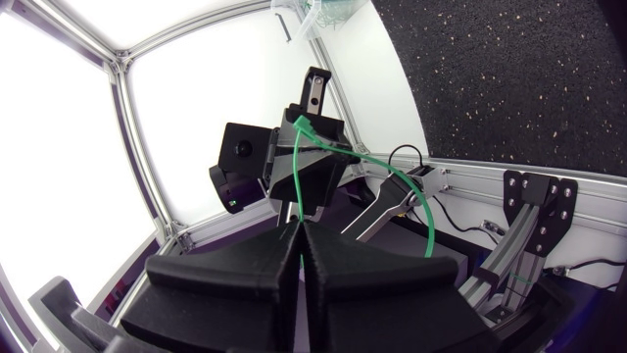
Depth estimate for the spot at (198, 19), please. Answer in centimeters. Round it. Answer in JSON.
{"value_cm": 62}

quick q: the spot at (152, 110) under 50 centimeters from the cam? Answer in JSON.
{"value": false}

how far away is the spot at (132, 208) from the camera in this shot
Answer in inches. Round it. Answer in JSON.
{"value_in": 23}

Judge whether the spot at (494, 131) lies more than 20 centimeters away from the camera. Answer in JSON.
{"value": true}

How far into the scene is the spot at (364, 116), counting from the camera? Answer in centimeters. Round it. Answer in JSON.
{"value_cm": 72}

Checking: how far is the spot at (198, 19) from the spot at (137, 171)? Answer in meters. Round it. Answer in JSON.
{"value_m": 0.59}

